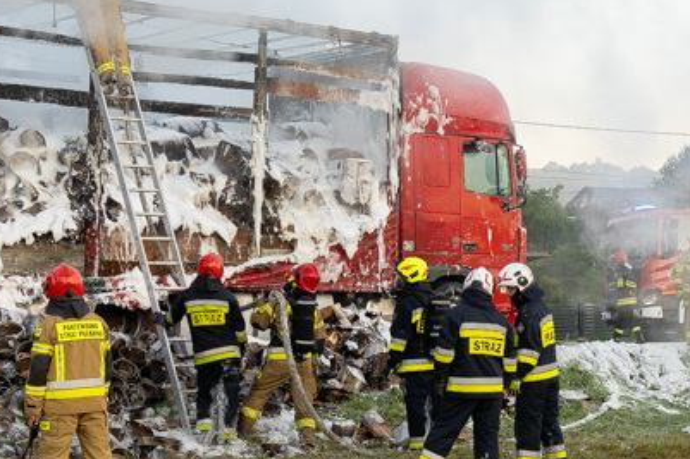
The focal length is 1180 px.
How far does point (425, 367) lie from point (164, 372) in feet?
9.03

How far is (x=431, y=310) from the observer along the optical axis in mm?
10643

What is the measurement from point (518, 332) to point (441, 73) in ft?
17.8

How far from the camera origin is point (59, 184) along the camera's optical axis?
1142 cm

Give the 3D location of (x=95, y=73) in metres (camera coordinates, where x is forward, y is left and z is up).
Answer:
(11.40, 2.32, 1.46)

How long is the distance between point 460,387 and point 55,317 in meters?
3.06

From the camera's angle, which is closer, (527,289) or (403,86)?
(527,289)

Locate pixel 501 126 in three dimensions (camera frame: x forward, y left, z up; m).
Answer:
(14.59, -1.94, 1.28)

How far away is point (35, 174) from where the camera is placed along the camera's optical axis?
444 inches

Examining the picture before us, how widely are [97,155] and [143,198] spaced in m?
0.61

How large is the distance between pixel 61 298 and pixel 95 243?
3863 millimetres

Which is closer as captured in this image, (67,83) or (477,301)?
(477,301)

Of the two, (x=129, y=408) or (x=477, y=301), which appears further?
(x=129, y=408)

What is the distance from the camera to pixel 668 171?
4546 cm

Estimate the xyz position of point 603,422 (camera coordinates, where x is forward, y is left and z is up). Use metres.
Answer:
(12.71, -2.83, -2.11)

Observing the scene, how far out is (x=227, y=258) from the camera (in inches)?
482

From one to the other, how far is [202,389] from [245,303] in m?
1.65

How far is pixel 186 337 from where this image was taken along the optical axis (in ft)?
39.3

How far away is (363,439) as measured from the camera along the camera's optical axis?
11.4 metres

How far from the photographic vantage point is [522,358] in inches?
367

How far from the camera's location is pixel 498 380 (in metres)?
8.91

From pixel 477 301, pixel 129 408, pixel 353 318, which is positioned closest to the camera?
pixel 477 301

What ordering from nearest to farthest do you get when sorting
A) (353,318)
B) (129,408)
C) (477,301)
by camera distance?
1. (477,301)
2. (129,408)
3. (353,318)
